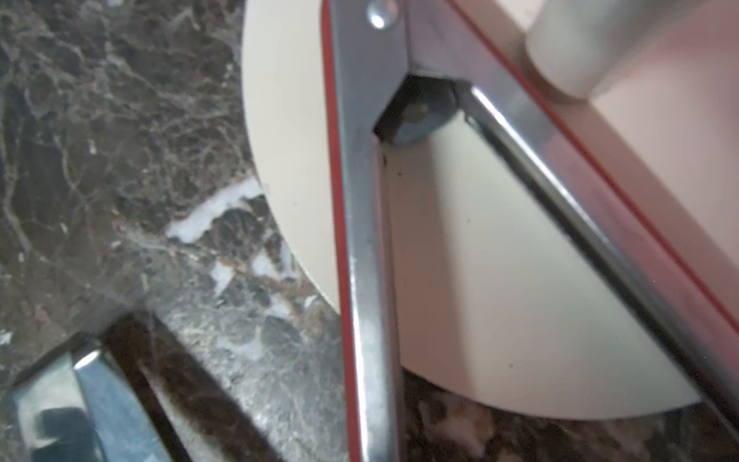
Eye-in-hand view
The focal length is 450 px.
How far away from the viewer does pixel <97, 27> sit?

approx. 11.3 centimetres

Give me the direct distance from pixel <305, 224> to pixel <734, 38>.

approx. 9.2 centimetres

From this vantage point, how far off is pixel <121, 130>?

approx. 11.3 centimetres

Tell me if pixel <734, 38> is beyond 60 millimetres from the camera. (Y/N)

Y

